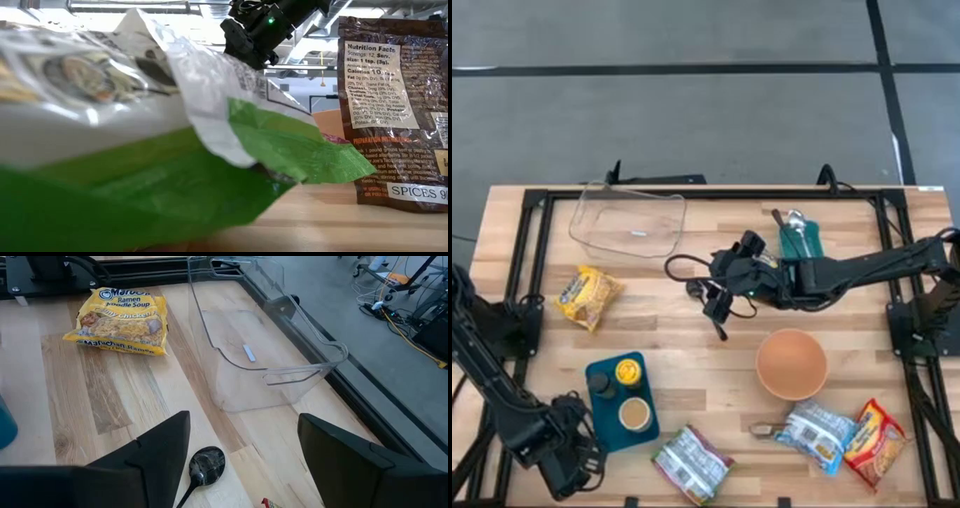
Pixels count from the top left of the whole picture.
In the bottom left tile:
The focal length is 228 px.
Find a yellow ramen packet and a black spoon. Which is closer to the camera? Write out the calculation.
Yellow ramen packet: at (123, 322), depth ≈ 32.6 cm
Black spoon: at (203, 466), depth ≈ 25.9 cm
Depths: 25.9 < 32.6
Answer: black spoon
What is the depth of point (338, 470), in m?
0.075
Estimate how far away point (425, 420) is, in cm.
166.8
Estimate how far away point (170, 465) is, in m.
0.079
